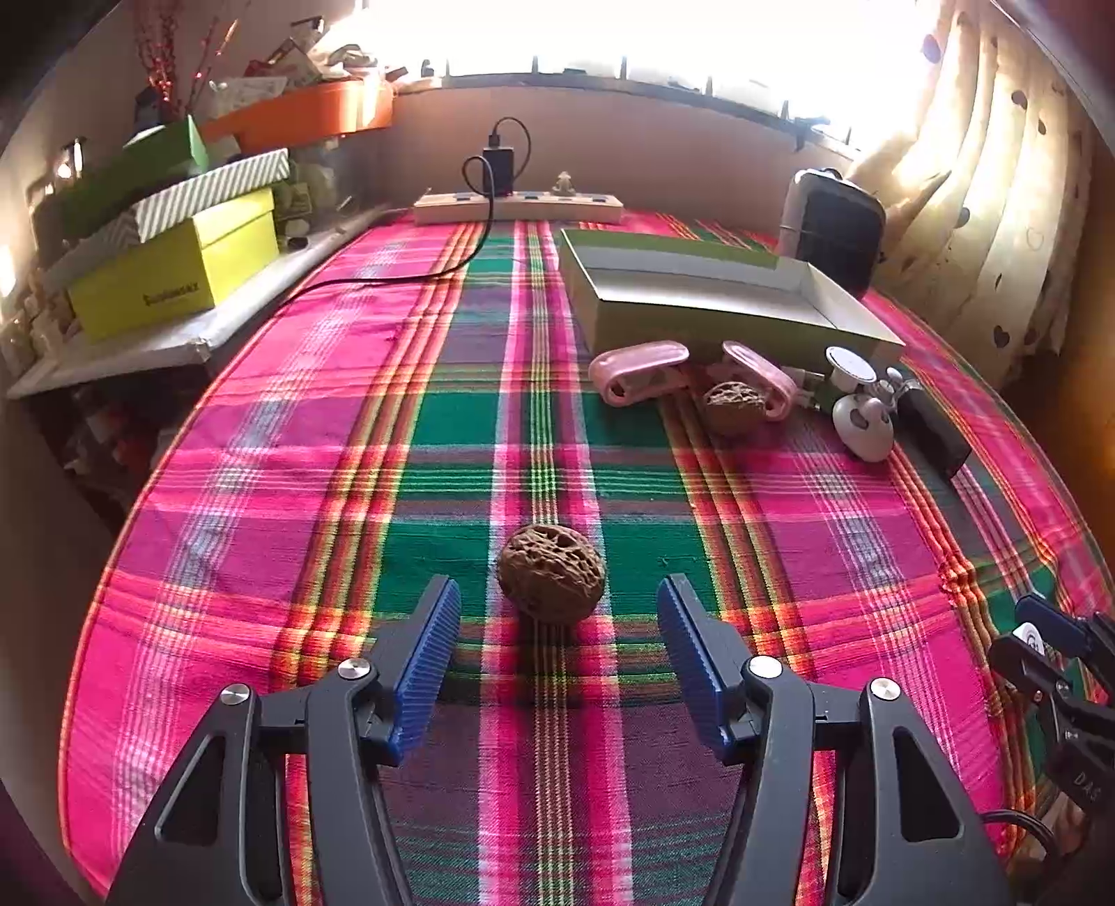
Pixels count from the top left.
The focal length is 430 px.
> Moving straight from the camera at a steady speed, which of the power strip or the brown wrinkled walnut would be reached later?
the power strip
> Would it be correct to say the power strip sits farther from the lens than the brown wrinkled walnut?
yes
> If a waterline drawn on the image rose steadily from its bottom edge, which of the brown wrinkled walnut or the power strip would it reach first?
the brown wrinkled walnut
